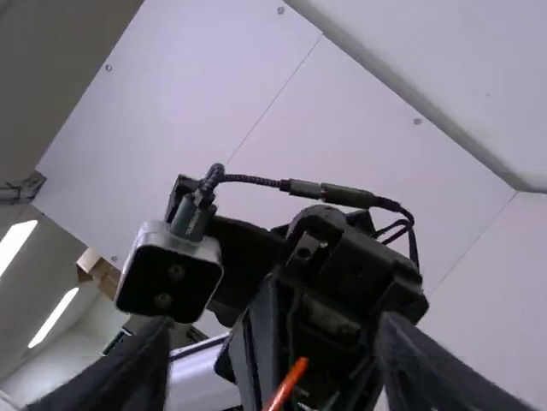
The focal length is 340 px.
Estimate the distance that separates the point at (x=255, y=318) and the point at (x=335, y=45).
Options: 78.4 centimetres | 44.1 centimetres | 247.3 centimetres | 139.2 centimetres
78.4 centimetres
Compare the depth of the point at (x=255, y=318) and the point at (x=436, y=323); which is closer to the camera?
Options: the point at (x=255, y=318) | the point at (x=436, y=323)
the point at (x=255, y=318)
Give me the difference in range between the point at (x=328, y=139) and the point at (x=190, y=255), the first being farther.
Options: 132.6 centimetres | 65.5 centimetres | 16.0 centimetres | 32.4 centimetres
65.5 centimetres
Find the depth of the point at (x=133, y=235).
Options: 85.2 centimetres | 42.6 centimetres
85.2 centimetres
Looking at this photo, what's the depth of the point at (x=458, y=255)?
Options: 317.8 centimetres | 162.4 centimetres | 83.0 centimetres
83.0 centimetres
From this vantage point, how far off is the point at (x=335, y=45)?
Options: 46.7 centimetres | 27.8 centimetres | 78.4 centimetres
78.4 centimetres
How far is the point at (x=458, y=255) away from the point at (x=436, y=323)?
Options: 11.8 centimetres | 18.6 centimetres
18.6 centimetres
